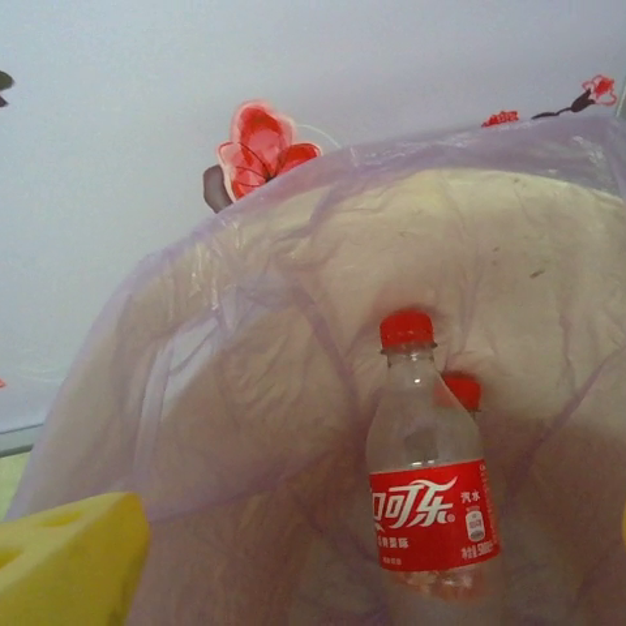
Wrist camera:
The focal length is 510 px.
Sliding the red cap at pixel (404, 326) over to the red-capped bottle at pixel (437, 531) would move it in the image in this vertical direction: down.
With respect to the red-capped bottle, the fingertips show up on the left side of the frame.
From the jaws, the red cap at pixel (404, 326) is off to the right as seen in the photo.
